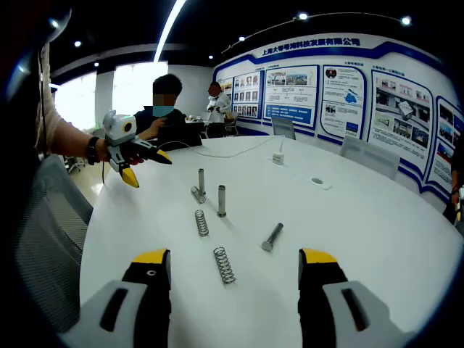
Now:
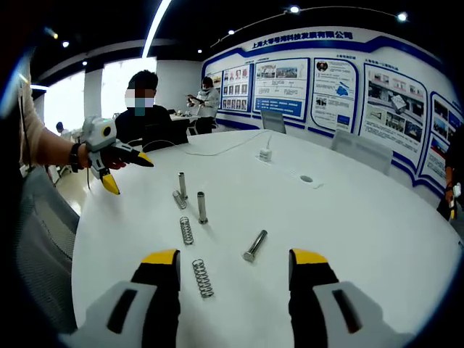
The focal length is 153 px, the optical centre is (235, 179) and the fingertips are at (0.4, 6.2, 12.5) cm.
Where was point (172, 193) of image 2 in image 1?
[191, 188]
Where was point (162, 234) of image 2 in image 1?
[176, 228]
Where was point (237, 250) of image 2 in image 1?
[255, 241]
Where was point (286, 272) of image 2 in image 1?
[296, 271]
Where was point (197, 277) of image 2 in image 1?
[218, 264]
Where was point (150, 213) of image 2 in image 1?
[166, 209]
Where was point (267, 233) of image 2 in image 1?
[282, 226]
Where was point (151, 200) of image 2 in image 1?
[169, 195]
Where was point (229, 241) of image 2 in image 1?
[247, 232]
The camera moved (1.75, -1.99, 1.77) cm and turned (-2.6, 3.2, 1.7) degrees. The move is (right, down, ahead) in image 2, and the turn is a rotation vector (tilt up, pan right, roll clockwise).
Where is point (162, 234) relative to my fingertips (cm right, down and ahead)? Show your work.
Match in image 1: (176, 228)
Lens distortion: too large to triangulate
Depth by eye ~ 21.6 cm
Right of the camera ~ -11.9 cm
Down from the camera ~ 9.0 cm
From the fingertips = (right, down, depth) - fingertips = (-11.9, 9.0, 21.6) - (0.4, 6.2, 12.5) = (-12.3, 2.8, 9.1) cm
If I closed now, would that point be between the fingertips? no
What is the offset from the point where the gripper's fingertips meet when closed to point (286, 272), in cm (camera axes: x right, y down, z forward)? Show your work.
Match in image 1: (296, 271)
Lens distortion: too large to triangulate
Depth by eye ~ 16.9 cm
Right of the camera ~ 6.8 cm
Down from the camera ~ 12.6 cm
From the fingertips = (right, down, depth) - fingertips = (6.8, 12.6, 16.9) - (0.4, 6.2, 12.5) = (6.4, 6.4, 4.4) cm
If I closed now, would that point be between the fingertips? no
